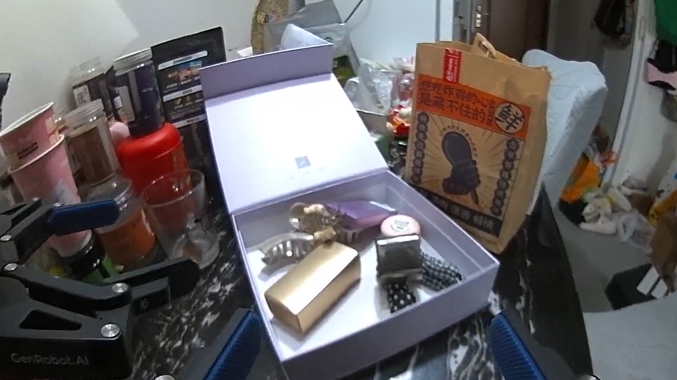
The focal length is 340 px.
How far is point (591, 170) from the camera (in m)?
1.65
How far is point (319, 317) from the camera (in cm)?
32.9
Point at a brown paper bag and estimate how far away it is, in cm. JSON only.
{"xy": [478, 128], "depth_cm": 34.8}
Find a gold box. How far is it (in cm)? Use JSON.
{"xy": [305, 294], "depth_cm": 30.6}
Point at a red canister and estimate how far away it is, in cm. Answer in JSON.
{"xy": [150, 155], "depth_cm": 36.9}
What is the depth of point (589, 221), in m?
1.59
